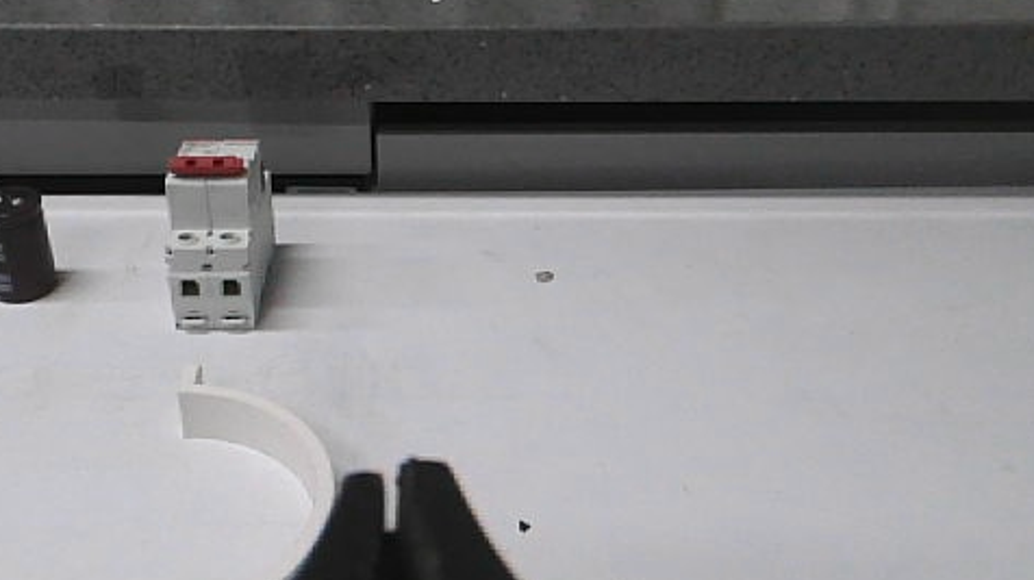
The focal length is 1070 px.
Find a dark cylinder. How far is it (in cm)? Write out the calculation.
Pixel: (7, 216)
Edge pixels: (2, 187), (24, 300)
Apparent size = √((24 - 2)² + (300 - 187)²) = 115 px
Actual size ≈ 5.2 cm
Distance = focal length × actual size / apparent size = 1070 × 5.2 / 115 = 48.4 cm
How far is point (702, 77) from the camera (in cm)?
53.0
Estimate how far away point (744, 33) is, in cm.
51.8
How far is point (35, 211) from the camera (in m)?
0.48
